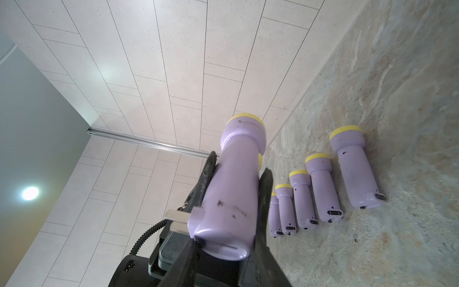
How far ahead, along the approach direction, is the lilac plastic flashlight at (231, 189) from the gripper fingers in cm? 3.0 cm
Relative to the gripper, how far over to the left or right is the lilac plastic flashlight at (231, 189) in cm? 0.5 cm right
To aim straight at the lilac plastic flashlight at (231, 189), how far up or down in the gripper frame should the gripper travel in cm? 1.4 cm up
